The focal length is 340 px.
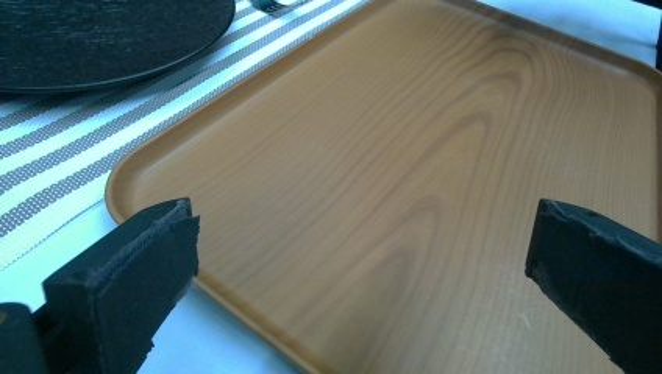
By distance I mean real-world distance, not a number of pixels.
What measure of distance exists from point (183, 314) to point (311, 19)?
0.277 m

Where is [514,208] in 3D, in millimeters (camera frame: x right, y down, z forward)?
(107, 12, 196)

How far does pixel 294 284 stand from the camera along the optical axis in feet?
0.503

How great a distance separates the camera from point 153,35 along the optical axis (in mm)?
253

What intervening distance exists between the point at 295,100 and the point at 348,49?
8.3 centimetres

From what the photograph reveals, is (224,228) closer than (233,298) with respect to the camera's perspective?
No

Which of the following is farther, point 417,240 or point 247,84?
point 247,84

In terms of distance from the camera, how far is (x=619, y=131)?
256 mm

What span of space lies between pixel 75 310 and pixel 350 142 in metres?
0.176

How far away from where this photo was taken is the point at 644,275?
0.198 ft

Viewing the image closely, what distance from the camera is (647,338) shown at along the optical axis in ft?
0.200

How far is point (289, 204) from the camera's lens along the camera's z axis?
0.180 m

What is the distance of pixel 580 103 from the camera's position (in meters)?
0.273

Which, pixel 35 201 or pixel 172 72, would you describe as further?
pixel 172 72

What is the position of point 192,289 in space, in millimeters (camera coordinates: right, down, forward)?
(-60, 44, 147)

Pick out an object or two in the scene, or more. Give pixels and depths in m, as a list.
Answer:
- tray (391,141): 0.219 m

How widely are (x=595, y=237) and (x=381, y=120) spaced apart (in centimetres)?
17.2

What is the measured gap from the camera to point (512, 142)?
232 millimetres
